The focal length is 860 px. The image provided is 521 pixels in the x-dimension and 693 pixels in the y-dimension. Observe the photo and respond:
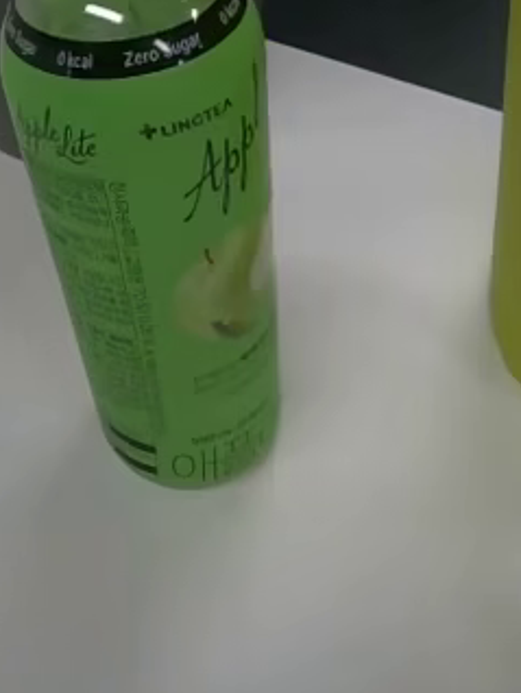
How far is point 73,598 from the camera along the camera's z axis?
271 millimetres

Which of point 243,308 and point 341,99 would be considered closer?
point 243,308

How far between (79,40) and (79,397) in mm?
174

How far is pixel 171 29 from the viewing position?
0.171 m

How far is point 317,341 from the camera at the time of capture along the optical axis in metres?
0.334

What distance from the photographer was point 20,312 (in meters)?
0.351

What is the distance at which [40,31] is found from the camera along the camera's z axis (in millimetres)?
173

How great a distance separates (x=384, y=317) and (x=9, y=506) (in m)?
0.157

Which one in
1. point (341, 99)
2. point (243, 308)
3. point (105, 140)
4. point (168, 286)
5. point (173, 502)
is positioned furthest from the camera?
point (341, 99)

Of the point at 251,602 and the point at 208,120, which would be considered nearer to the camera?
the point at 208,120

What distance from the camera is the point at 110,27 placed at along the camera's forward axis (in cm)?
16.9

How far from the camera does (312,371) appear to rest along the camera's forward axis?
1.065 feet

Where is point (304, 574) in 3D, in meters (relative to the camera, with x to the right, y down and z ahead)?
(0.013, 0.070, 0.273)

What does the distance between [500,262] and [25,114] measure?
0.609ft

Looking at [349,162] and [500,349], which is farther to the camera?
[349,162]

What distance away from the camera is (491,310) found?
0.331 metres

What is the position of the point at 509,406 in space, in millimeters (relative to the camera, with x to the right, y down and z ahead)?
(88, 21, 311)

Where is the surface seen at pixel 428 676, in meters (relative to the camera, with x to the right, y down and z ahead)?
(0.047, 0.092, 0.252)

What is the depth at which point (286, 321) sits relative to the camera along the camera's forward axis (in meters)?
0.342

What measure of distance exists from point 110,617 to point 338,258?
17.3 centimetres

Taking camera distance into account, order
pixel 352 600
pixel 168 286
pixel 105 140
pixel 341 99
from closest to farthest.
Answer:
pixel 105 140, pixel 168 286, pixel 352 600, pixel 341 99

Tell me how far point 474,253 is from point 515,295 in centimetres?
6.9

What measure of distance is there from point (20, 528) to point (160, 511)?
0.046 m
